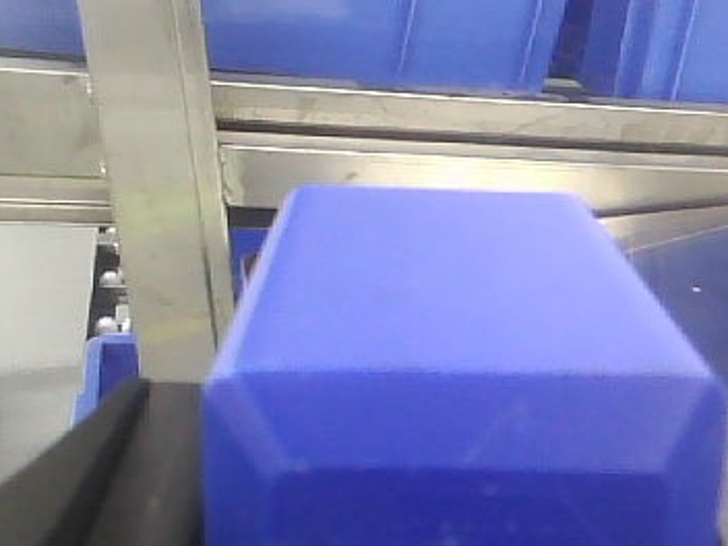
Prompt: Depth check: is the surface at [611, 385] in front of the surface at [178, 32] from the camera's point of view? (yes/no)
Response: Yes

Prompt: The surface at [129, 271] is less than 80 cm from camera, true? (yes/no)
Response: Yes

Prompt: Work out how far the surface at [253, 470] is from the camera's viewpoint. [centimetres]
Response: Roughly 7.5 cm from the viewpoint.

Prompt: What's the distance to the surface at [147, 484] from the camera position in centimetres?
Response: Roughly 10.1 cm.

Prompt: From where this photo was taken, how far away is the surface at [139, 81] in centimetres?
Response: Close to 57.5 cm.

Prompt: Give me the range from the camera to the surface at [205, 305]. [centimetres]
Response: The surface at [205, 305] sits about 64.2 cm away.

Prompt: Quick check: how far is the surface at [253, 470] from the surface at [178, 32] in centimetres?
Response: Close to 52.2 cm.

